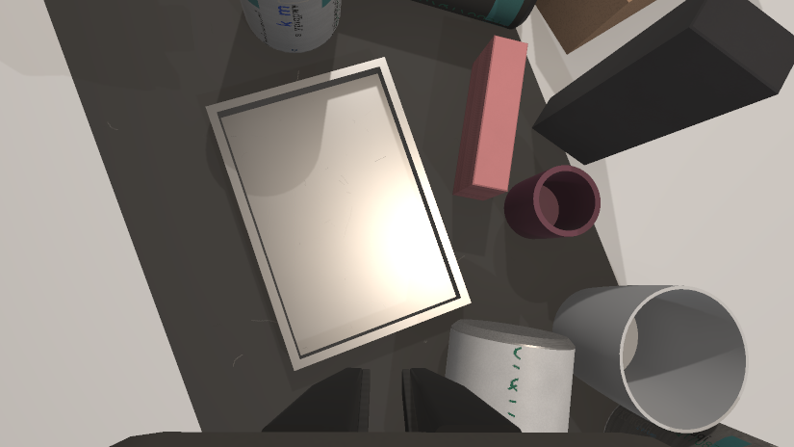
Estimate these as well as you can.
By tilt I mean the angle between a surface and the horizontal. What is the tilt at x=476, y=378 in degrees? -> Around 49 degrees
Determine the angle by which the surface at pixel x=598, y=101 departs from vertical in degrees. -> Around 0 degrees
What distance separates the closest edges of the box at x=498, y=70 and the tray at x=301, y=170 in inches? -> Around 0.7 inches
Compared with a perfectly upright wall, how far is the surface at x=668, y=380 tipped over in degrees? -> Around 5 degrees
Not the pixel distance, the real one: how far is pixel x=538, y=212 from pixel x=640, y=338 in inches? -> Around 5.4 inches
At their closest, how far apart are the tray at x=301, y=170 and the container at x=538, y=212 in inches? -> Around 2.0 inches
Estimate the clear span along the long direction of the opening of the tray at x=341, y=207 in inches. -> Around 6.5 inches
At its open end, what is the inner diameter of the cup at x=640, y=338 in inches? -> Around 3.0 inches
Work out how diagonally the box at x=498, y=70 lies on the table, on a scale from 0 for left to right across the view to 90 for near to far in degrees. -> Around 81 degrees
